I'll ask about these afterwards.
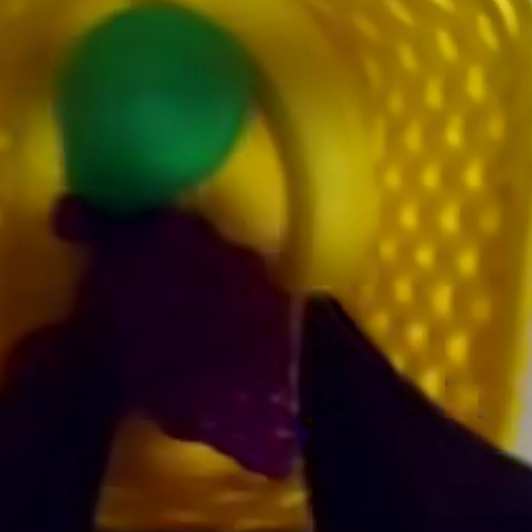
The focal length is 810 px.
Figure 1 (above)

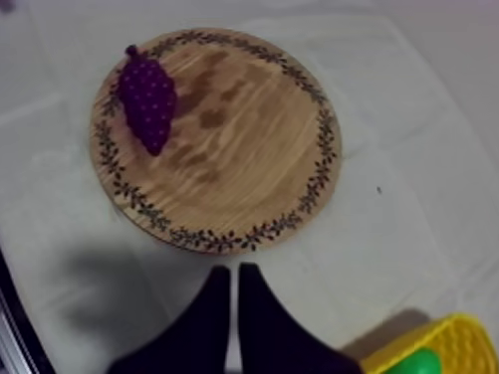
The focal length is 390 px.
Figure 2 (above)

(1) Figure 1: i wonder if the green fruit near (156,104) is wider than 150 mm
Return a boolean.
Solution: False
